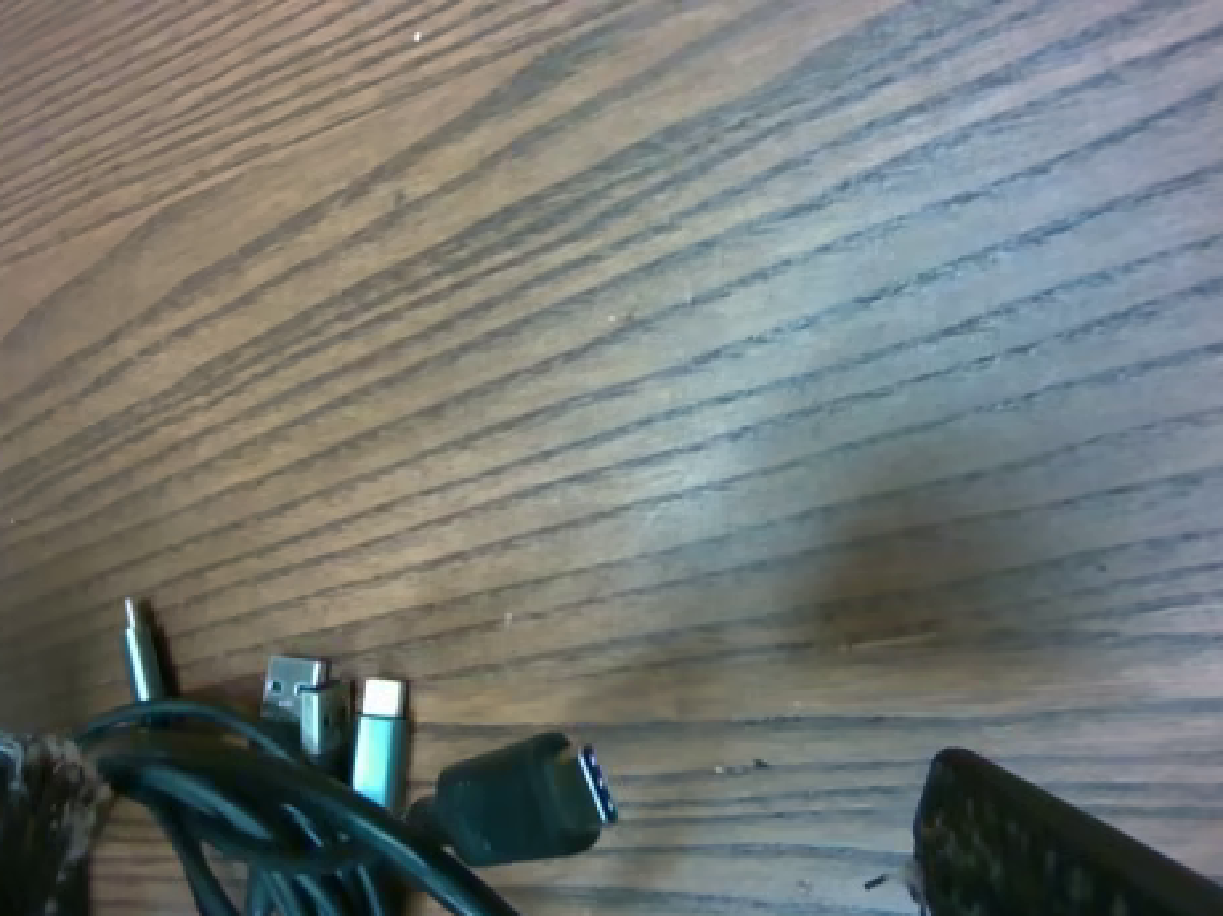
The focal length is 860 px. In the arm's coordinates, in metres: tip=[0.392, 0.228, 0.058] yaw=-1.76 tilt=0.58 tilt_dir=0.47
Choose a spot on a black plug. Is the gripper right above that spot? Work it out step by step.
Black plug: at (521, 805)
Going straight down, the gripper lands at: (506, 786)
Gap right in the image: about 0.001 m
Gap up in the image: about -0.002 m
Image right, in the arm's axes = (cos(yaw), sin(yaw)) = (cos(-1.76), sin(-1.76)) = (-0.188, -0.982)
Image up, in the arm's axes = (-sin(yaw), cos(yaw)) = (0.982, -0.188)
Move = gap right * image right + gap up * image up = 0.001 * (-0.188, -0.982) + (-0.002) * (0.982, -0.188) = (-0.002, -0.001) m
Goal = tip + move = (0.392, 0.228) + (-0.002, -0.001) = (0.390, 0.227) m
Distance to move = sqrt((-0.002)^2 + (-0.001)^2) = 0.002 m
Lined up (within 0.02 m)? 0.002 < 0.02, so yes
